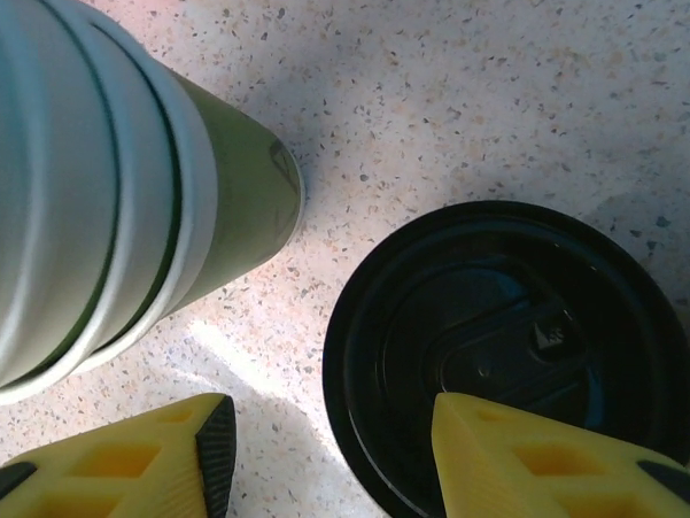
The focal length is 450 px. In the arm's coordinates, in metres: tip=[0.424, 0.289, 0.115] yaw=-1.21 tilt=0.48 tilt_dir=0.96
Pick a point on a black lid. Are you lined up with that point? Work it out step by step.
Black lid: pixel (504, 302)
Going straight down, the gripper lands at: (361, 366)
Error right in the image ≈ 0.037 m
Error up in the image ≈ 0.017 m
Image right, in the arm's axes = (cos(yaw), sin(yaw)) = (cos(-1.21), sin(-1.21)) = (0.353, -0.936)
Image up, in the arm's axes = (-sin(yaw), cos(yaw)) = (0.936, 0.353)
Move = error right × image right + error up × image up = 0.037 × (0.353, -0.936) + 0.017 × (0.936, 0.353) = (0.029, -0.029) m
Goal = tip + move = (0.424, 0.289) + (0.029, -0.029) = (0.453, 0.260) m
Distance to move = √(0.029² + (-0.029)²) = 0.041 m
Lined up (within 0.02 m)? 0.041 ≥ 0.02, so no
